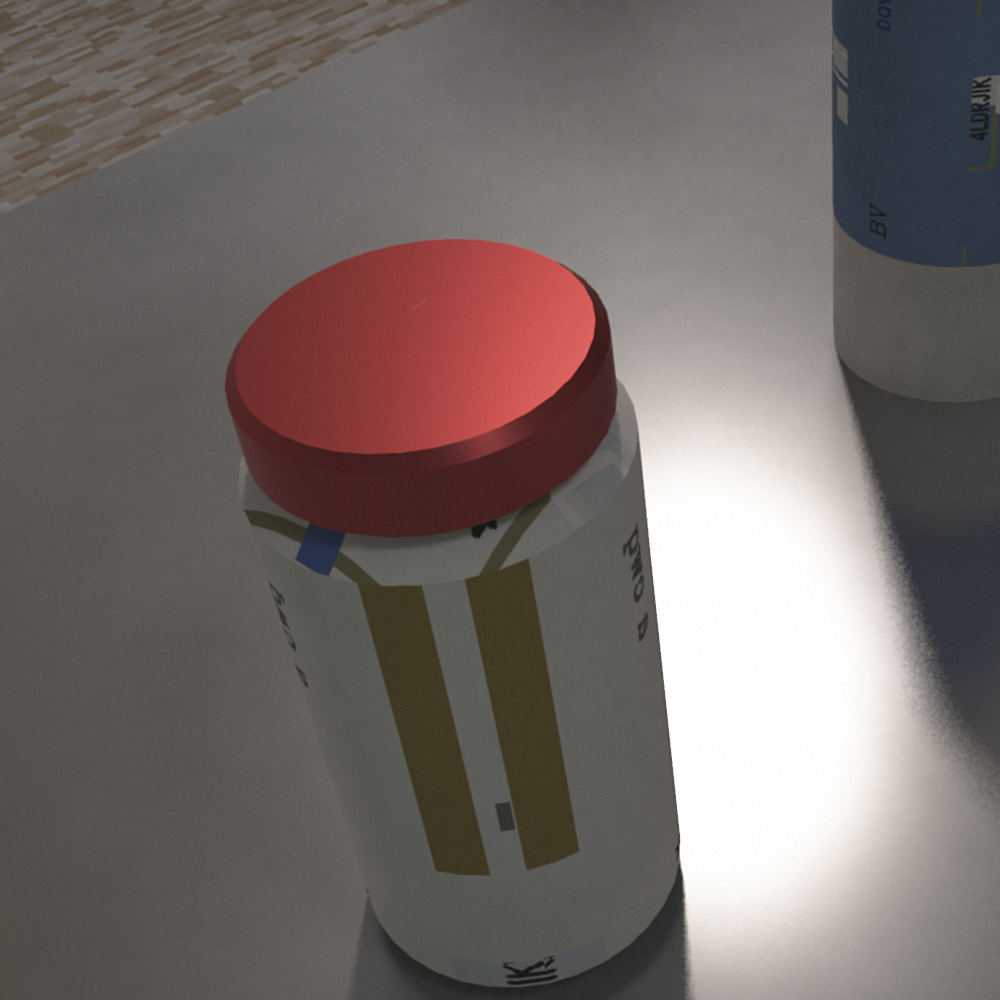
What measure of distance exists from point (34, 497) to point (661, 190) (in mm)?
211

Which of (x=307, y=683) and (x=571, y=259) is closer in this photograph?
(x=307, y=683)

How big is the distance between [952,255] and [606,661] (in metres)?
0.18

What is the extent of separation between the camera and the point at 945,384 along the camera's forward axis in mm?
396

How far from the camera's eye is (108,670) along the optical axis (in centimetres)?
36.9

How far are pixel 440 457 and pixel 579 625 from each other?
0.129ft

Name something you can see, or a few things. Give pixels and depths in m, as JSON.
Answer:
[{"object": "jar", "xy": [468, 598], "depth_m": 0.222}]

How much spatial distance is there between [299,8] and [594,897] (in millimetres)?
2178

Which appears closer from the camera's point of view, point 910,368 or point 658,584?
point 658,584

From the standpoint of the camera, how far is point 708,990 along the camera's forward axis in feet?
0.94

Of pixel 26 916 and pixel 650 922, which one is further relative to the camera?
pixel 26 916

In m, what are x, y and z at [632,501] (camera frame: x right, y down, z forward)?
(0.020, 0.000, 0.236)

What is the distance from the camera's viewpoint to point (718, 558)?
36.9 centimetres

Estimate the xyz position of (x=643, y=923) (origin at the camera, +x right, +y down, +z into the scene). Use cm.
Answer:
(2.6, 7.6, 28.8)

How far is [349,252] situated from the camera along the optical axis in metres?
0.49

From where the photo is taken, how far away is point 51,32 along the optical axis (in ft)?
7.70

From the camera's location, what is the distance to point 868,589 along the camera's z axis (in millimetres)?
355

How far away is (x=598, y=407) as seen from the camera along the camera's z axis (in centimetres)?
22.3
